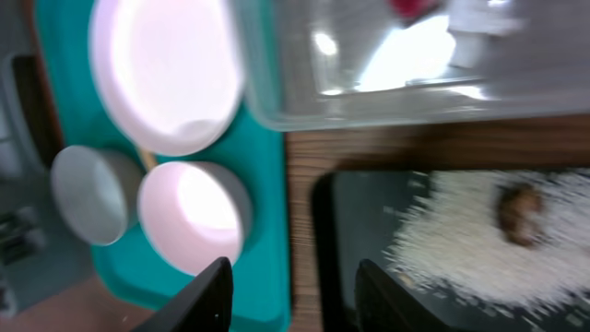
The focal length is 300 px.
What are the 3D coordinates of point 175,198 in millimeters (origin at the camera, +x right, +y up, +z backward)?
(-123, -36, -315)

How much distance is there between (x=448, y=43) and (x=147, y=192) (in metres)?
0.293

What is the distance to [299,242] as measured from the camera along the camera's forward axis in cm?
30.5

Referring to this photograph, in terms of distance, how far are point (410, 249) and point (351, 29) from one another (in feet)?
0.622

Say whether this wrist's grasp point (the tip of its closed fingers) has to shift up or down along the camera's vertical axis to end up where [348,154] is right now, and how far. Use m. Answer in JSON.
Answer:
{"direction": "up", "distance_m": 0.044}

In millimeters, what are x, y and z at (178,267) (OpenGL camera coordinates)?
(-116, -105, -303)

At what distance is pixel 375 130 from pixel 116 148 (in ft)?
1.016

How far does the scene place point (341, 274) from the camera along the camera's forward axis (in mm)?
292

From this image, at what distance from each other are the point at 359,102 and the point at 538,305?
0.211 meters

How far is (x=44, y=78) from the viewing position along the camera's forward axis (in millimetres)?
391

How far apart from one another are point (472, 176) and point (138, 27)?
0.340 metres

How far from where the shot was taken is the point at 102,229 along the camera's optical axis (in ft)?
1.204

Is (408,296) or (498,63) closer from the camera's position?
(408,296)

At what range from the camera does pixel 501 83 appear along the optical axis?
0.204m

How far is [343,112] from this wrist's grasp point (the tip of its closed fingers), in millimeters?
182

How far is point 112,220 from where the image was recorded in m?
0.382

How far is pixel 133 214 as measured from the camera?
0.352 meters

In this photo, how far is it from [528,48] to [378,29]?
0.321ft

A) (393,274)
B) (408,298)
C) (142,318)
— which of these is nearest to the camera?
(408,298)

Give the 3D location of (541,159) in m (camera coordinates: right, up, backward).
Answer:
(0.177, 0.004, -0.210)

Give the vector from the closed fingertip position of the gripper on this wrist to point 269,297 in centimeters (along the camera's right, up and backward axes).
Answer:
(-2.5, -11.5, -24.2)

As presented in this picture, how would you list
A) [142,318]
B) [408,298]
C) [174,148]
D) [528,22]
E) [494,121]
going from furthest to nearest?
[142,318], [174,148], [494,121], [528,22], [408,298]

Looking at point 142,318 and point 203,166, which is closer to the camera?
point 203,166

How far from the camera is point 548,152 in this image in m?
0.207

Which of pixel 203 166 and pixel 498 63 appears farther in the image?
pixel 203 166

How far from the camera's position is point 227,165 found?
31.1 cm

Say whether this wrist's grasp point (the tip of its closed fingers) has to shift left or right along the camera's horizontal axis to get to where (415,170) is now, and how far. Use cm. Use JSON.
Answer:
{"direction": "right", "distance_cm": 10.0}
